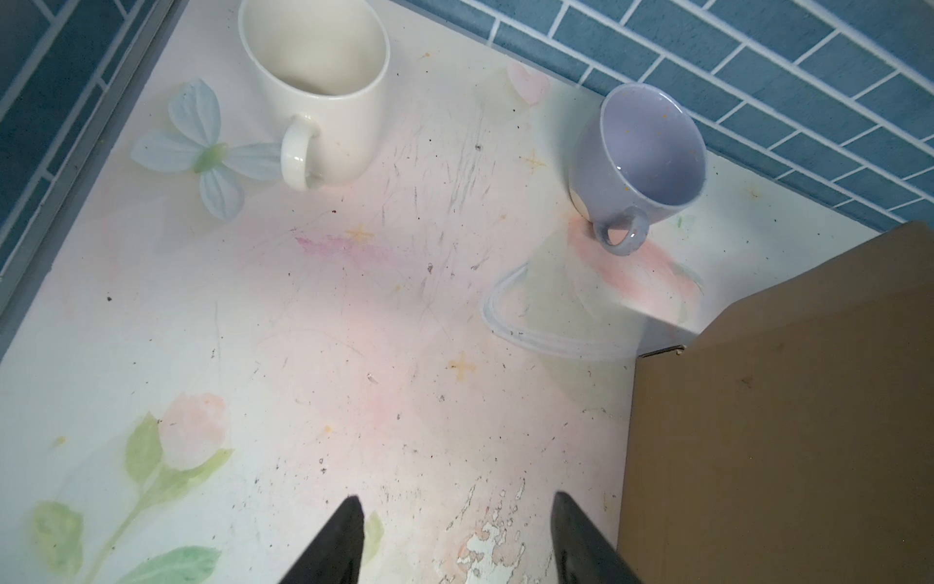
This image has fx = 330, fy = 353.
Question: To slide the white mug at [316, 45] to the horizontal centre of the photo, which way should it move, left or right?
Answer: right

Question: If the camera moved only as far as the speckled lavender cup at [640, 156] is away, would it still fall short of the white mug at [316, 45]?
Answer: no

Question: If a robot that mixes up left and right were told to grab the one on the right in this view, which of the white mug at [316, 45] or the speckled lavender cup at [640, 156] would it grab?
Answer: the white mug

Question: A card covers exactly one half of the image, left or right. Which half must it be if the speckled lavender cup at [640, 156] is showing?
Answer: left

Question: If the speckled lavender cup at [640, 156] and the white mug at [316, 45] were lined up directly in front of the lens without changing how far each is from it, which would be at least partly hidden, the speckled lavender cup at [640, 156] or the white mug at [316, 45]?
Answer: the speckled lavender cup

